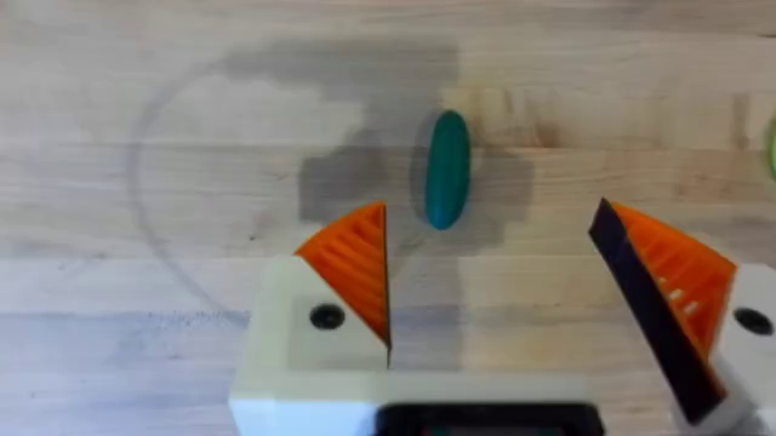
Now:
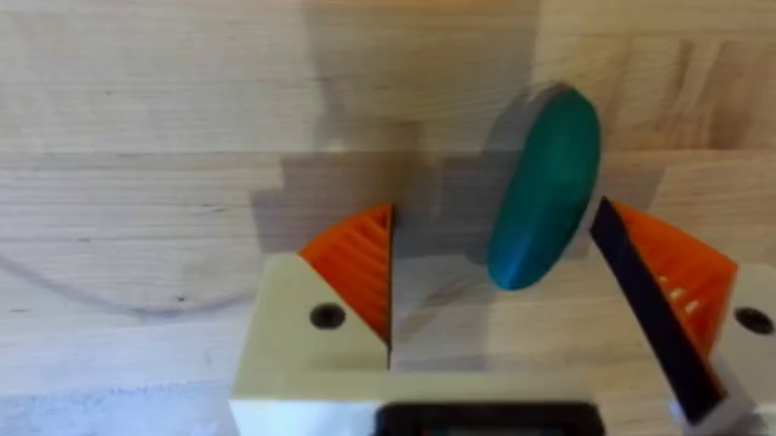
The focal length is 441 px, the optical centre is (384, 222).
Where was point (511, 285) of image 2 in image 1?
[424, 219]
